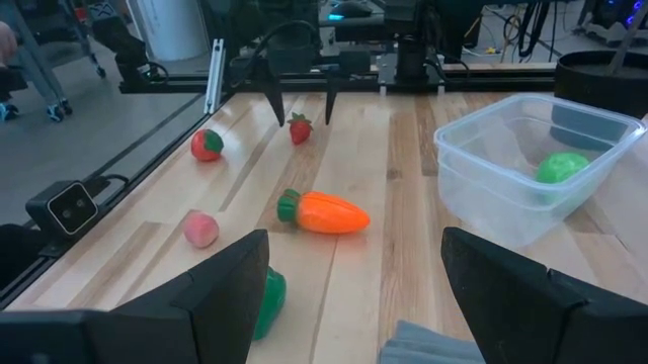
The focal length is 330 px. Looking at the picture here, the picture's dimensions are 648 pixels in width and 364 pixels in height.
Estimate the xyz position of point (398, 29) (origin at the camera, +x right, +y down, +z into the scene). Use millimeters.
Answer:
(129, -269, 575)

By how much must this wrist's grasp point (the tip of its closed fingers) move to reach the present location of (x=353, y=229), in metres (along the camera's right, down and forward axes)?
(0.017, 0.025, 0.206)

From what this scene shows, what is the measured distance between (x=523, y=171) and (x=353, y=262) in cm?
24.6

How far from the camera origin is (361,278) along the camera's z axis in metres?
0.285

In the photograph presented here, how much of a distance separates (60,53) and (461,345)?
16.047 feet

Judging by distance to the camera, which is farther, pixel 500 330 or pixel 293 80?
pixel 293 80

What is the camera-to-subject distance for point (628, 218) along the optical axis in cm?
32.1

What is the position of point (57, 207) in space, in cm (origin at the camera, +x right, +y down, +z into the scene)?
(-26.4, 2.4, 32.3)

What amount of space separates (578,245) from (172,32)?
13.766 ft

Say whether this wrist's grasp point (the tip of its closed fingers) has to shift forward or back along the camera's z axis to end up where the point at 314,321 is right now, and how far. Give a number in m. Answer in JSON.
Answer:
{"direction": "forward", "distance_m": 0.145}

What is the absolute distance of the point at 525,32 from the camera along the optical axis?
1.318 metres

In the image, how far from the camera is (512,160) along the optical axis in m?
0.400

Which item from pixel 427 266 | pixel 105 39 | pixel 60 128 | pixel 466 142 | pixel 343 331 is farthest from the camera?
pixel 60 128

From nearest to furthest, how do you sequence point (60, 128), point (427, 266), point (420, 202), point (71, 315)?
point (71, 315) → point (427, 266) → point (420, 202) → point (60, 128)

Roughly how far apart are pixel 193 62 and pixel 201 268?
4237 millimetres

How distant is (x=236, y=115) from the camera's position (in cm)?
59.4

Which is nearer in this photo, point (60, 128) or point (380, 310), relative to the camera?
point (380, 310)

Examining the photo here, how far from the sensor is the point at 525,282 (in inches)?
2.67

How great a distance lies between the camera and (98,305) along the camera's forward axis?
0.278m

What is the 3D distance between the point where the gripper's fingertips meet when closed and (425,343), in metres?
0.161

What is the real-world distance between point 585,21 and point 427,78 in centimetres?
433.8

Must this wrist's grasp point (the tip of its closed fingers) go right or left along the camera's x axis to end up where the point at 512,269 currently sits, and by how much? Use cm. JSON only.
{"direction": "right", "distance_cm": 3.2}

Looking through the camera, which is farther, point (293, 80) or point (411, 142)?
point (293, 80)

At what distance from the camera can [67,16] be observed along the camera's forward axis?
3.506 m

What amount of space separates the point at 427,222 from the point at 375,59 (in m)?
0.520

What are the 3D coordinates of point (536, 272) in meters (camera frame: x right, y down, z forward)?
(0.046, 0.020, 0.072)

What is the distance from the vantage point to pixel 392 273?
28.7cm
